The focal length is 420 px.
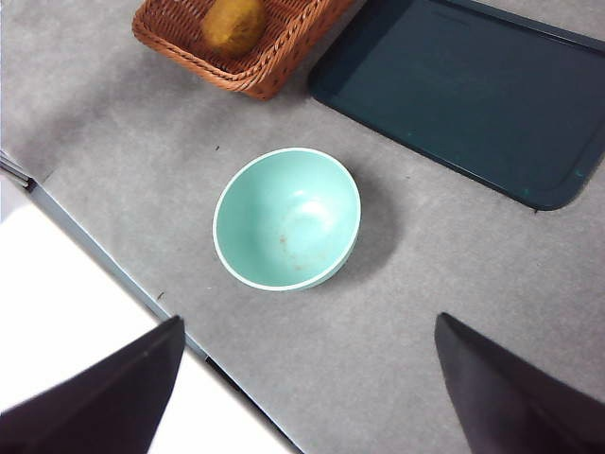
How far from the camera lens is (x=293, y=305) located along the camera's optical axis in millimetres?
359

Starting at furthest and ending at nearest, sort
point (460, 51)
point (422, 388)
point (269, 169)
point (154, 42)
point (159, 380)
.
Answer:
1. point (154, 42)
2. point (460, 51)
3. point (269, 169)
4. point (422, 388)
5. point (159, 380)

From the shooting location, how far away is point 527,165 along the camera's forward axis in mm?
346

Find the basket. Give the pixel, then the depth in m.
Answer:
(274, 56), 0.385 m

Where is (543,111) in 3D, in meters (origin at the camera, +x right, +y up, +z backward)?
(0.196, 0.096, -0.360)

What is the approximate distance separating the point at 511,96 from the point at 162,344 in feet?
1.212

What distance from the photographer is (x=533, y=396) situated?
7.8cm

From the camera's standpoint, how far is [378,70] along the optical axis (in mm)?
420

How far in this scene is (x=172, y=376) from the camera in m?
0.112

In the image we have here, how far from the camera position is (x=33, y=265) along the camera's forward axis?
1.455 feet

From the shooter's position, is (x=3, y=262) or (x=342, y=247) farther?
(x=3, y=262)

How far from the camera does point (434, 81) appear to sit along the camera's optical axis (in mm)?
398

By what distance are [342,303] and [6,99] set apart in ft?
1.732

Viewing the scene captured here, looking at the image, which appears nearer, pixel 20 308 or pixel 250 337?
pixel 250 337

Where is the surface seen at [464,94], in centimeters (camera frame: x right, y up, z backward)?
(13.9, 11.9, -38.5)

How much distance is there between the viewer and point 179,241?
412 millimetres

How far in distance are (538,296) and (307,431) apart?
0.197 m

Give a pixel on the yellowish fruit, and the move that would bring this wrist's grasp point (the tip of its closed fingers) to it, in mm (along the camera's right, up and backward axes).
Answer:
(233, 26), offset (-77, 228, -303)

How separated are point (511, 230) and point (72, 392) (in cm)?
32.6
